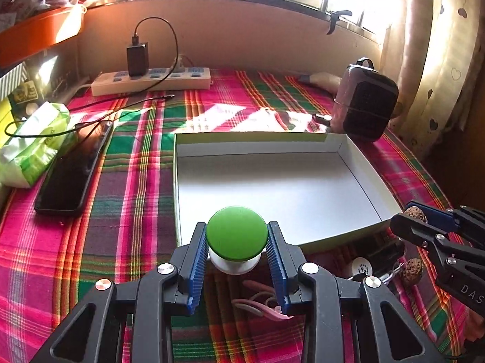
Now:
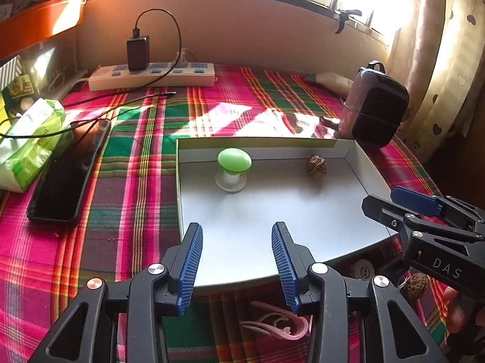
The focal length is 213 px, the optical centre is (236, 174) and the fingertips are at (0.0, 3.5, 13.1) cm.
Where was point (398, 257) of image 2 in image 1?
[391, 243]
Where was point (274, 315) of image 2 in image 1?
[265, 294]
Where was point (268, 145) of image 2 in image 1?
[261, 139]
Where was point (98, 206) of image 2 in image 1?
[101, 197]
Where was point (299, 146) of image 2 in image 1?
[291, 140]
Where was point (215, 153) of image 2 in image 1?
[211, 148]
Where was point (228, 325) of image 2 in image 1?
[221, 304]
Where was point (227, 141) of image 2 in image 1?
[222, 135]
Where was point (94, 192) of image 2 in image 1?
[97, 185]
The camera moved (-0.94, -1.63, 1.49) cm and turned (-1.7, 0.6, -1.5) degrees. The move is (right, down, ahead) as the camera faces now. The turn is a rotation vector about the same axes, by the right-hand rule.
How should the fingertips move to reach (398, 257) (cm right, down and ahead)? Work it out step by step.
In image 1: (391, 243)
Lens distortion: too large to triangulate
Depth by eye ≈ 16.5 cm
Right of the camera ≈ 17.2 cm
Down from the camera ≈ 8.9 cm
Offset = (right, down, depth) − fingertips = (17.2, 8.9, 16.5) − (0.0, 3.5, 13.1) = (17.2, 5.4, 3.4) cm
Between the fingers? no
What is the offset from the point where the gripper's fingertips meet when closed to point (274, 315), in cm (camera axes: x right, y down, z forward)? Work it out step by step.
In image 1: (265, 294)
Lens distortion: too large to triangulate
Depth by eye ≈ 13.0 cm
Right of the camera ≈ 2.8 cm
Down from the camera ≈ 10.4 cm
Offset = (right, down, depth) − fingertips = (2.8, 10.4, 13.0) − (0.0, 3.5, 13.1) = (2.8, 6.9, -0.1) cm
Between the fingers? no
